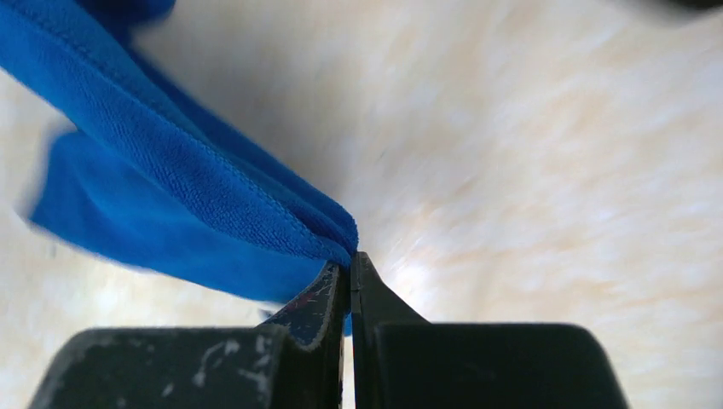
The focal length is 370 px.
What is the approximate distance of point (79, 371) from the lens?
31 mm

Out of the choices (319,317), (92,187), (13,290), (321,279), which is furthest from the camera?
(13,290)

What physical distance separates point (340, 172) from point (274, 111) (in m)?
0.070

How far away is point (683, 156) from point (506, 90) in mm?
161

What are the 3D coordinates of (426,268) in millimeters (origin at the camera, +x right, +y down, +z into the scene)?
(53, 51, 303)

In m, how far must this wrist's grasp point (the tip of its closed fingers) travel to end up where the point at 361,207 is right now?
0.148

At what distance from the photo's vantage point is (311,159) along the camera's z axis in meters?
0.290

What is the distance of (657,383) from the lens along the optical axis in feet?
1.060

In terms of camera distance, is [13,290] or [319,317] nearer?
[319,317]

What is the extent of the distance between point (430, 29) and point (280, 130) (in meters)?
0.140

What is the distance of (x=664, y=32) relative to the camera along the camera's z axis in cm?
29.3

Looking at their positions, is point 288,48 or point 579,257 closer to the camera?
point 288,48

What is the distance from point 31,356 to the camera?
0.971ft

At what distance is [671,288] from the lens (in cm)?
31.5

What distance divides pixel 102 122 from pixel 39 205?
0.638ft

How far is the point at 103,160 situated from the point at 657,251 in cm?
44.6

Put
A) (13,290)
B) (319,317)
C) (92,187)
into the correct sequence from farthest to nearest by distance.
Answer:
(13,290)
(92,187)
(319,317)

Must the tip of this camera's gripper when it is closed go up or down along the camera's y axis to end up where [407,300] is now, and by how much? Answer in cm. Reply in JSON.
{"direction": "down", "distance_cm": 5.7}

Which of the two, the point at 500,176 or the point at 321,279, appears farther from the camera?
the point at 500,176

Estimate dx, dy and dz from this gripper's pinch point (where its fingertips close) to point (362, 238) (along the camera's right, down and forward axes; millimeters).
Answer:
(5, 5, 150)

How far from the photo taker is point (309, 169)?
29.0 cm

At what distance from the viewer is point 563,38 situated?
0.290 m

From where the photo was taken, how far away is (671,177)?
305 mm

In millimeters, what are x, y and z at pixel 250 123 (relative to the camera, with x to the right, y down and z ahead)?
(-87, -65, 286)

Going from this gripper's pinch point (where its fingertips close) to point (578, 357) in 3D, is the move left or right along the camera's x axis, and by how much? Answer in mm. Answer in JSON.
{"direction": "right", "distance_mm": 23}

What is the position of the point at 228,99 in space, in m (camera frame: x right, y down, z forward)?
(-0.103, -0.083, 0.283)

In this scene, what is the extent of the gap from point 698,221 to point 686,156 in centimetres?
5.7
